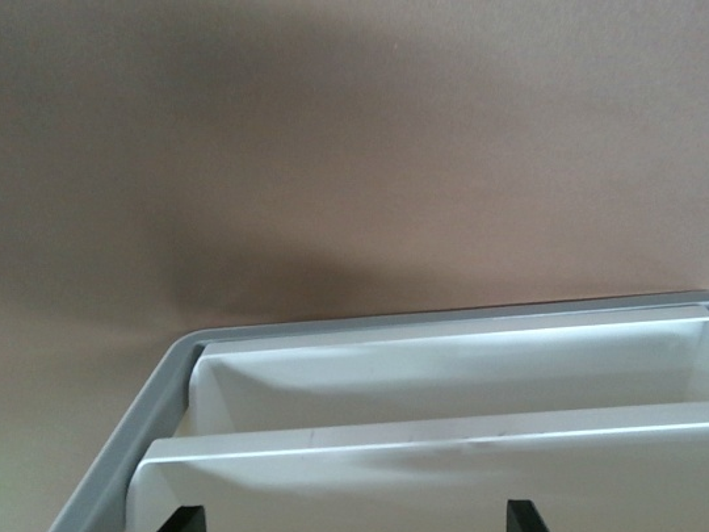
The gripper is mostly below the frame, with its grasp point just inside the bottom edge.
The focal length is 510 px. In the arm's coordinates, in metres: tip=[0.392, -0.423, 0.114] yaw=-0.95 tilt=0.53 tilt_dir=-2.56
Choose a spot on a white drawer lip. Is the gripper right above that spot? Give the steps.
White drawer lip: at (466, 442)
Going straight down, the gripper lands at: (359, 513)
Error right in the image ≈ 0.039 m
Error up in the image ≈ -0.004 m
Image right, in the arm's axes = (cos(yaw), sin(yaw)) = (cos(-0.95), sin(-0.95)) = (0.582, -0.813)
Image up, in the arm's axes = (-sin(yaw), cos(yaw)) = (0.813, 0.582)
Move = error right × image right + error up × image up = 0.039 × (0.582, -0.813) + (-0.004) × (0.813, 0.582) = (0.019, -0.034) m
Goal = tip + move = (0.392, -0.423) + (0.019, -0.034) = (0.411, -0.457) m
Distance to move = √(0.019² + (-0.034)²) = 0.039 m
Lined up (within 0.02 m)? 0.039 ≥ 0.02, so no
